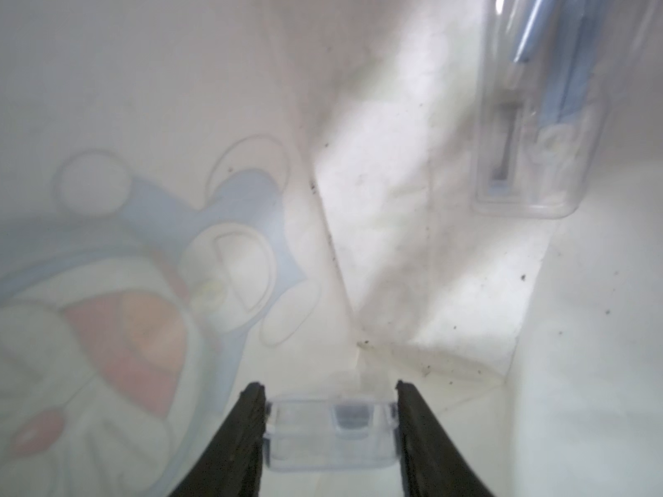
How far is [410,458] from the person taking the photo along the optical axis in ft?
0.266

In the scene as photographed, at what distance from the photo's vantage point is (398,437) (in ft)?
0.346

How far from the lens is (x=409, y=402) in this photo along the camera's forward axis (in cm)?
8.4

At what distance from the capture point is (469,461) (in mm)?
224

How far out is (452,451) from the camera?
67mm

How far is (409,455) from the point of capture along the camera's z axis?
0.265ft

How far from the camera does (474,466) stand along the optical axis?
0.727 feet

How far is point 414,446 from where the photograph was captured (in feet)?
0.248
